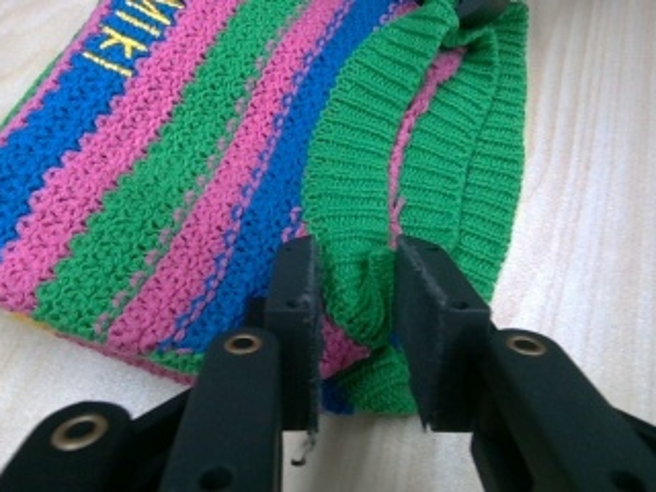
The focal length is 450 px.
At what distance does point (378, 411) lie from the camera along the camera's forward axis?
0.322 feet

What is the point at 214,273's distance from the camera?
0.094m

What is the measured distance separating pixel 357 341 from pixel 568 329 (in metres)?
0.064

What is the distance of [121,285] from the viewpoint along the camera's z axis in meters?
0.089

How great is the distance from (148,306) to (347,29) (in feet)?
0.318

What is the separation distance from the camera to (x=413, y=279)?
0.086 metres

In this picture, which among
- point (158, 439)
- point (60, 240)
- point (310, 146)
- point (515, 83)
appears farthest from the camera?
point (515, 83)

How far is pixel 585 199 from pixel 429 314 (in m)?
0.089

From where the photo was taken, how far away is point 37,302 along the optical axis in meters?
0.085

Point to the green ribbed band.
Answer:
(437,154)

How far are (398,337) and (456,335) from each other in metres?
0.023

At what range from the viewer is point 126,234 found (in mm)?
92

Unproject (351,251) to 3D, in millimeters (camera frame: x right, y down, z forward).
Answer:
(5, 1, 99)

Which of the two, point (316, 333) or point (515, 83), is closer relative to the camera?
point (316, 333)

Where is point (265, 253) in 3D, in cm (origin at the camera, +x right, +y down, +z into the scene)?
(-1.4, 0.2, 9.8)

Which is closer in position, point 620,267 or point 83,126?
point 83,126

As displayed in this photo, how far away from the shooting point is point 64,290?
0.284 ft

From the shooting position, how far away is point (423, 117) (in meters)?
0.126
